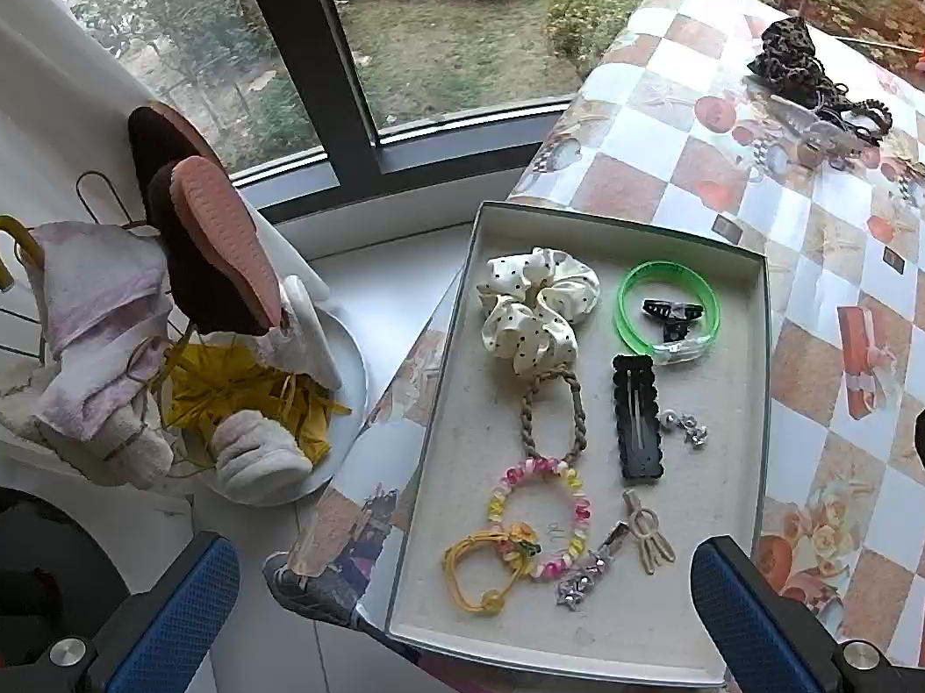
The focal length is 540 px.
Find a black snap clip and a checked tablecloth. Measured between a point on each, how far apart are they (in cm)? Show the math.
Black snap clip: pixel (636, 432), depth ≈ 33.2 cm
Checked tablecloth: pixel (895, 327), depth ≈ 34.3 cm
Difference in the image plane ≈ 26.3 cm
Depth difference = 34.3 - 33.2 = 1.1 cm
Straight-line distance = √(difference in the image plane² + depth difference²) = √(26.3² + 1.1²) = 26.3 cm
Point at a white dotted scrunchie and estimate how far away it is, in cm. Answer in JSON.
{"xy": [531, 310], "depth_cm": 32.5}
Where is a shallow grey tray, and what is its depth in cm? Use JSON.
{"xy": [646, 620], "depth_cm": 30.3}
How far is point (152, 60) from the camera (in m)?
0.633
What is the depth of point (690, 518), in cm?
31.9
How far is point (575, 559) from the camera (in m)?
0.313
